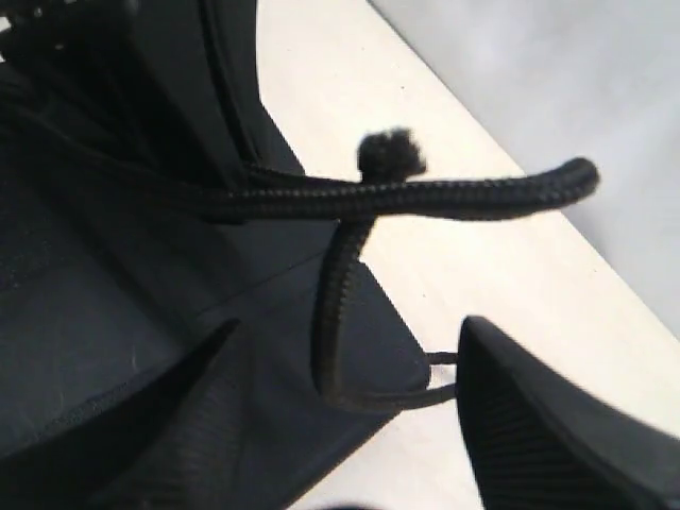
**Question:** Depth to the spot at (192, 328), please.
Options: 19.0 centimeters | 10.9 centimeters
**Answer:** 19.0 centimeters

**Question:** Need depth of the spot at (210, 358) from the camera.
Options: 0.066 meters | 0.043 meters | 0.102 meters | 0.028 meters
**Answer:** 0.102 meters

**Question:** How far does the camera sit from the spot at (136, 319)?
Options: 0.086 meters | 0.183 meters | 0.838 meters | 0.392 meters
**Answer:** 0.183 meters

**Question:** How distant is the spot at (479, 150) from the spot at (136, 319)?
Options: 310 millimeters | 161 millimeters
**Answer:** 310 millimeters

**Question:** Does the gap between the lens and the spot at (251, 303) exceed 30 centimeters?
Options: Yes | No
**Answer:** No

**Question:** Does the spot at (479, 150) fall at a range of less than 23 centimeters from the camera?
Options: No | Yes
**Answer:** No

